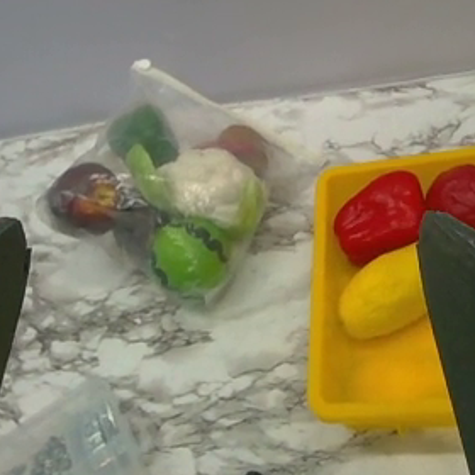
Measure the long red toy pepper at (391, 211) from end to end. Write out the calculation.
Physical size: about 8.5 cm
Endpoints: (336, 236), (423, 198)
Apparent size = sqrt((423 - 336)^2 + (236 - 198)^2) = 95 px
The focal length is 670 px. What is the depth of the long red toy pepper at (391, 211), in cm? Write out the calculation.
Distance from the camera = focal length * physical size / apparent size = 670 * 8.5 / 95 = 59.9 cm
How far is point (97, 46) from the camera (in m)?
0.85
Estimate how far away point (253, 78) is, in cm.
85.0
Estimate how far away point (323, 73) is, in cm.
82.6
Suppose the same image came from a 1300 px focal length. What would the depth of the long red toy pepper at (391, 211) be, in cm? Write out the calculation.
Distance from the camera = focal length * physical size / apparent size = 1300 * 8.5 / 95 = 116.3 cm
